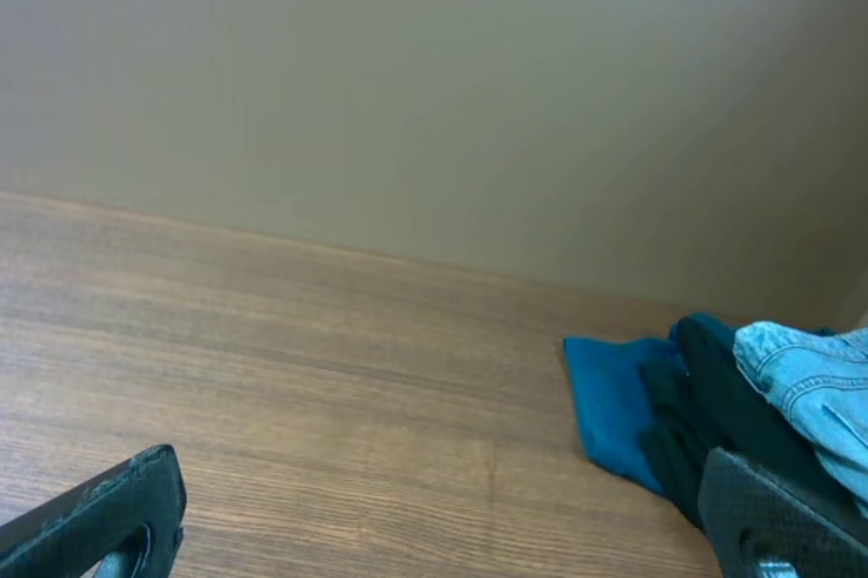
Ignoring sideways offset, the black garment @ 732,420 is ahead of the fingertips along the gripper's axis by 22.4 centimetres.
The fingertips would come level with the blue cloth @ 613,412 after a forward move of 27.0 centimetres.
The lateral offset of the blue cloth @ 613,412 from the gripper fingertips is 12.3 centimetres to the right.
In this image, the black garment @ 732,420 sits on the gripper's right.
